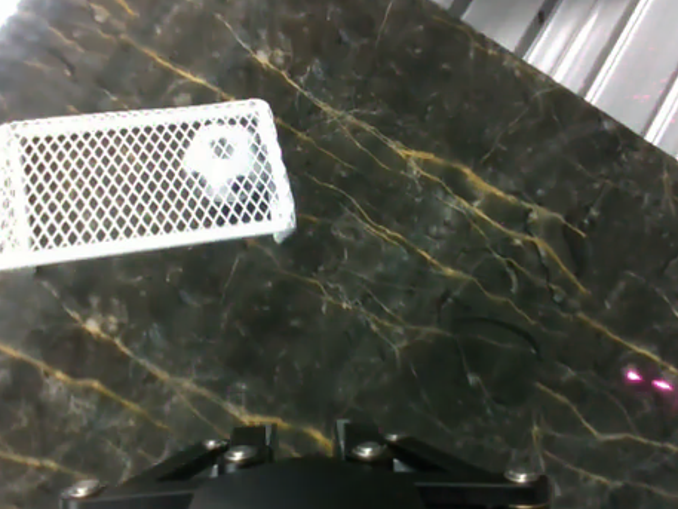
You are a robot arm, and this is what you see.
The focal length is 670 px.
1. What distance is there between pixel x=570, y=18 and pixel x=276, y=193 in cm? Leave out the unit.
19.2
2. Which has the larger depth value, pixel x=276, y=193 or pixel x=324, y=233?
pixel x=324, y=233
3. How far from the camera would you say pixel x=570, y=18 is in cm? Leave out the unit.
35.0
